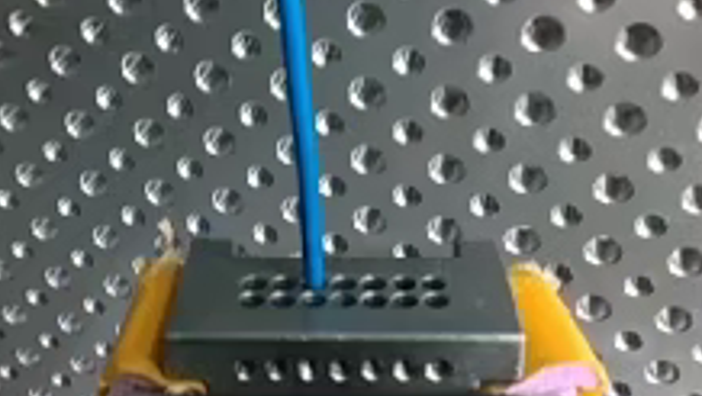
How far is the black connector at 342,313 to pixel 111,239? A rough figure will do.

20 cm.

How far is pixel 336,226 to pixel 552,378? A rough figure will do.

16 cm.

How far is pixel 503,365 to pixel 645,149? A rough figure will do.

14 cm.

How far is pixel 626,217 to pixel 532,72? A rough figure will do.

5 cm.

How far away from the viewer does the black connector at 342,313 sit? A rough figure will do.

11 cm.

